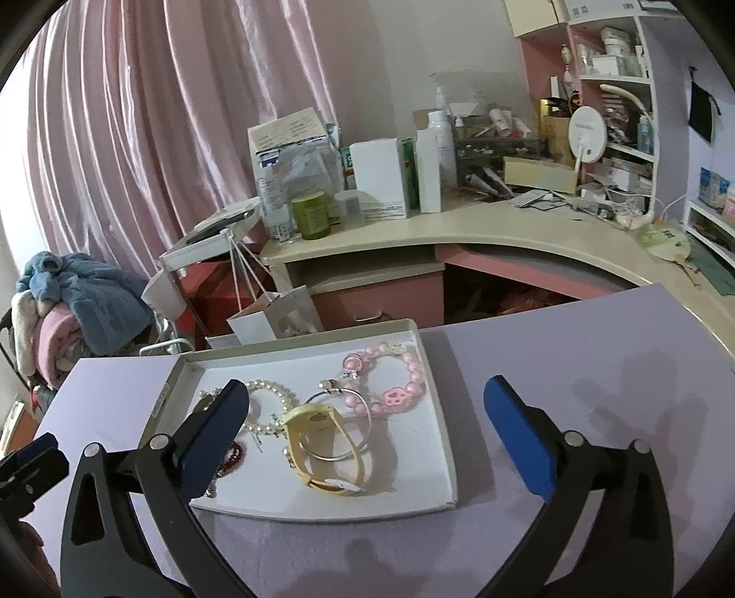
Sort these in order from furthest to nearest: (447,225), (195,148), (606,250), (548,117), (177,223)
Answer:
(177,223) → (195,148) → (548,117) → (447,225) → (606,250)

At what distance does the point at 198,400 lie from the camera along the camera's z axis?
275 mm

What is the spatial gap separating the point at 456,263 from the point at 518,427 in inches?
21.98

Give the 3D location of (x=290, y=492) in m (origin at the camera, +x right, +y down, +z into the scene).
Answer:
(-0.061, 0.153, 0.181)

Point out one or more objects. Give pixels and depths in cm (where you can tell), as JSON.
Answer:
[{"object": "yellow watch", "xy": [317, 442], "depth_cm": 21.8}, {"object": "pearl bracelet", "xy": [271, 399]}, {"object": "thin silver hoop", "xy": [346, 425]}, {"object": "curved cream desk", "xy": [460, 225], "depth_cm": 56.9}, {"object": "pink bead bracelet", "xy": [407, 381]}, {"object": "shallow grey-rimmed tray", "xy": [420, 452], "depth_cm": 19.6}]

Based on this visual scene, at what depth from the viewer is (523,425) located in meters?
0.074

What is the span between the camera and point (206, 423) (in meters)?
0.076

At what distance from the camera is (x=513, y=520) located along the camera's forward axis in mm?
131

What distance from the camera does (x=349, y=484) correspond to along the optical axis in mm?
164

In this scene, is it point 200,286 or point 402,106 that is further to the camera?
point 402,106

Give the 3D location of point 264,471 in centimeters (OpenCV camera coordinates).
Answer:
(-8.7, 14.7, 19.9)

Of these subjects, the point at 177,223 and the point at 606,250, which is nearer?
the point at 606,250

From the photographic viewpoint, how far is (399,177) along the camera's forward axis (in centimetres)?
58.1

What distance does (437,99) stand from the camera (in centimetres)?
72.7

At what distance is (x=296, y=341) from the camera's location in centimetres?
30.0

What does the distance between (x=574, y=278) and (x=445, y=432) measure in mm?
452

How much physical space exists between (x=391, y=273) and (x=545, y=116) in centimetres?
75.9

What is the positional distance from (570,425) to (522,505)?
0.268 feet
